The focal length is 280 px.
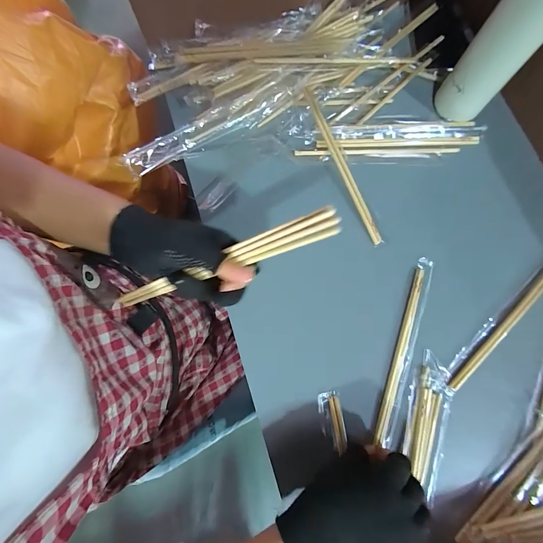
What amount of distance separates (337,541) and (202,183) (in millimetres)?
431

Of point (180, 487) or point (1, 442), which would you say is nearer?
point (1, 442)

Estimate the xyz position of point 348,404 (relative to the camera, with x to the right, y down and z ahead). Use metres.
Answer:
(0.095, 0.163, 0.349)

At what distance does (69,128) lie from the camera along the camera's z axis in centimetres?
44.1

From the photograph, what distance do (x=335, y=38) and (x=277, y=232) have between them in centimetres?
32.2

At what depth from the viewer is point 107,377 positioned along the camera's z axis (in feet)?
0.821

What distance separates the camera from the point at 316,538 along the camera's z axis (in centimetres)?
26.1

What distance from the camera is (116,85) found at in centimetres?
49.8

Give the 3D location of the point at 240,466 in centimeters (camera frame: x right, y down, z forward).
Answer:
(-8.8, 55.5, 81.1)

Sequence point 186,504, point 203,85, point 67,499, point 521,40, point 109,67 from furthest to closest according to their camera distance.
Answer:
point 186,504 → point 109,67 → point 203,85 → point 521,40 → point 67,499

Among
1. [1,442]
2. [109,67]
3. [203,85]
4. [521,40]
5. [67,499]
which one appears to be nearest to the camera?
[1,442]

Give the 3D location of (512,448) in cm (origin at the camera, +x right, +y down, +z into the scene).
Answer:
(28.0, 20.6, 33.1)

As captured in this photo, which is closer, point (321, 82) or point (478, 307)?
point (478, 307)

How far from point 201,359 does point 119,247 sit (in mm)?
226

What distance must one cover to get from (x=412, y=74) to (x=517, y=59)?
13.4cm

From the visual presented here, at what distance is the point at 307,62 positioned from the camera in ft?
1.300

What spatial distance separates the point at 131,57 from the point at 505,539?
92.4 cm

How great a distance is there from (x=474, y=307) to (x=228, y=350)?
1.128 feet

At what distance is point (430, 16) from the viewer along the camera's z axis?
0.448 m

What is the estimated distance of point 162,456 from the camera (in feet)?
1.240

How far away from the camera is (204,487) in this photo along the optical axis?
78.0cm

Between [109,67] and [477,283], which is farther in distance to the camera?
[109,67]

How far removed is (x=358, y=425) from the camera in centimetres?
33.9
